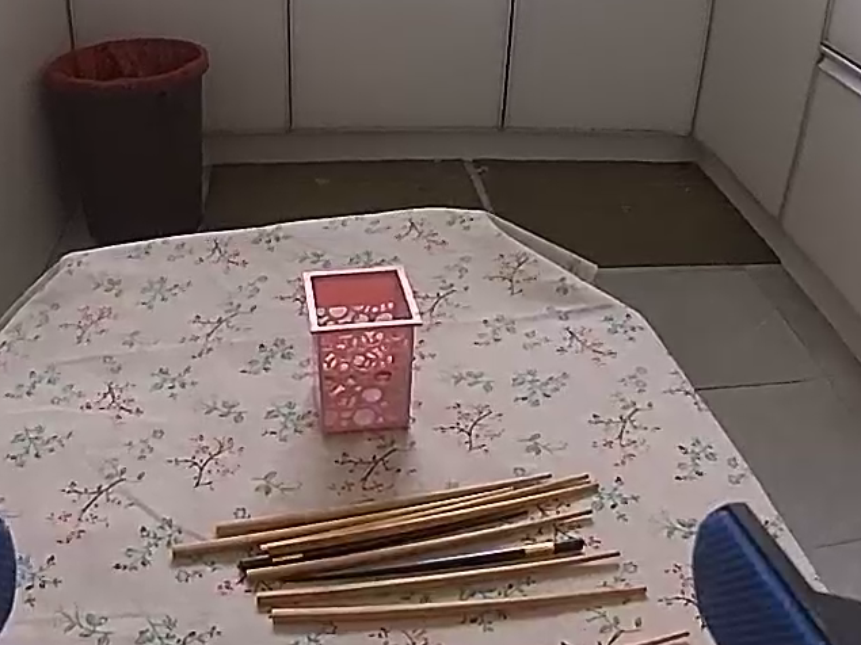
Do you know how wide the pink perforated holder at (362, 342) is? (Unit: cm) 7.1 cm.
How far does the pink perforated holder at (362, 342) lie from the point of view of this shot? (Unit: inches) 23.2 in.
